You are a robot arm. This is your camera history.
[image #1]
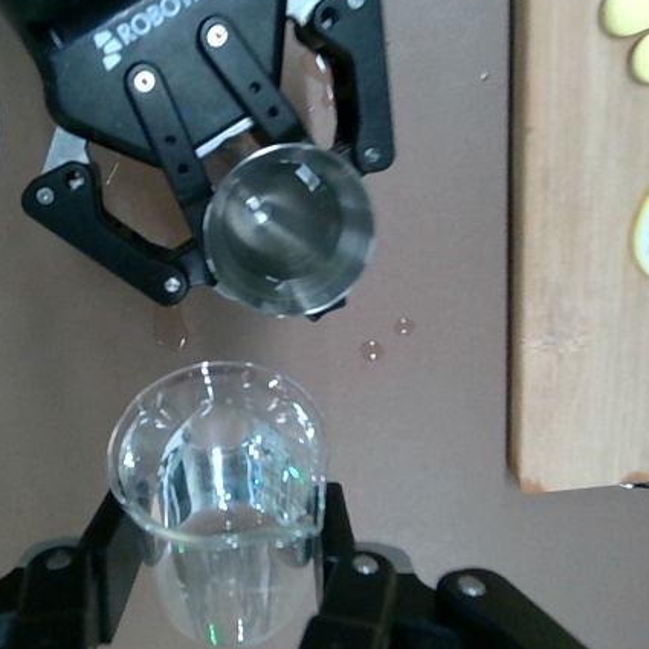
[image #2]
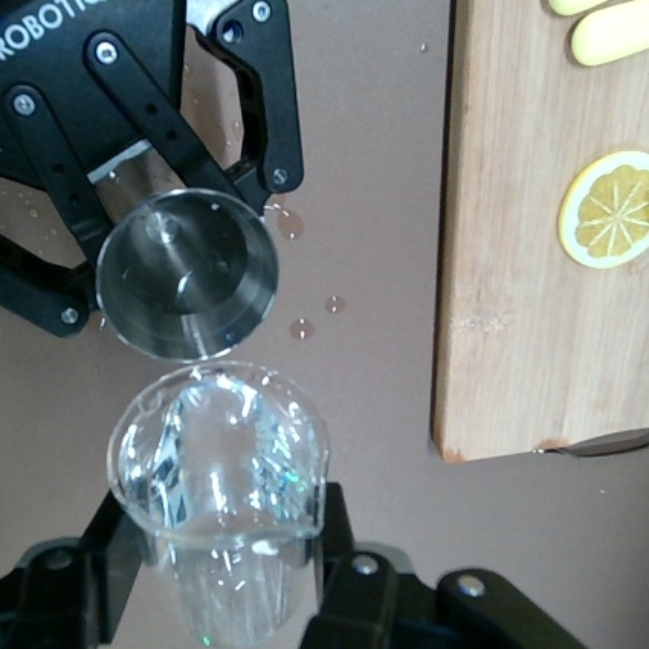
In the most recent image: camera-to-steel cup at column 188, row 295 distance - 15 cm.
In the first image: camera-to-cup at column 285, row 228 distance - 16 cm.
